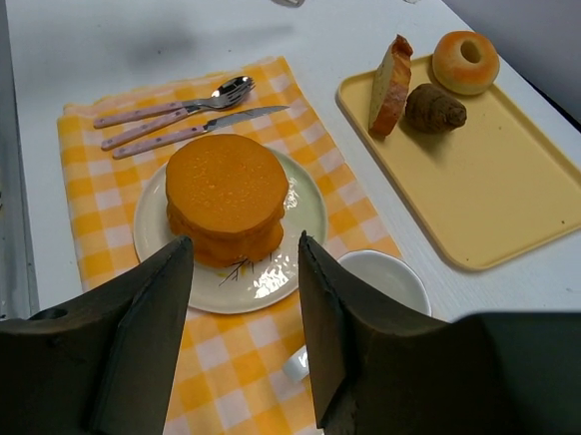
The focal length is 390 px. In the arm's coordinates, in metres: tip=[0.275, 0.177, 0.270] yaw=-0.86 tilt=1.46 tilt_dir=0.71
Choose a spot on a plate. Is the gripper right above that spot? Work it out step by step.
Plate: at (238, 289)
Spot straight below the gripper: (242, 366)
Error right in the picture ≈ -0.007 m
Error up in the picture ≈ 0.071 m
Picture right, in the arm's axes = (cos(yaw), sin(yaw)) = (cos(-0.86), sin(-0.86)) = (0.652, -0.758)
Picture up, in the arm's axes = (-sin(yaw), cos(yaw)) = (0.758, 0.652)
Move = error right × picture right + error up × picture up = -0.007 × (0.652, -0.758) + 0.071 × (0.758, 0.652) = (0.049, 0.052) m
Target = tip + move = (0.275, 0.177) + (0.049, 0.052) = (0.324, 0.229) m
Length of the move = √(0.049² + 0.052²) = 0.071 m
Lined up (within 0.02 m)? 0.071 ≥ 0.02, so no
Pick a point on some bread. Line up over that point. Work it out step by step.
Bread: at (391, 83)
Spot straight below the gripper: (242, 366)
Error right in the picture ≈ 0.162 m
Error up in the picture ≈ 0.296 m
Picture right, in the arm's axes = (cos(yaw), sin(yaw)) = (cos(-0.86), sin(-0.86)) = (0.652, -0.758)
Picture up, in the arm's axes = (-sin(yaw), cos(yaw)) = (0.758, 0.652)
Move = error right × picture right + error up × picture up = 0.162 × (0.652, -0.758) + 0.296 × (0.758, 0.652) = (0.330, 0.070) m
Target = tip + move = (0.275, 0.177) + (0.330, 0.070) = (0.605, 0.247) m
Length of the move = √(0.330² + 0.070²) = 0.337 m
Already lined up (within 0.02 m)? 0.337 ≥ 0.02, so no
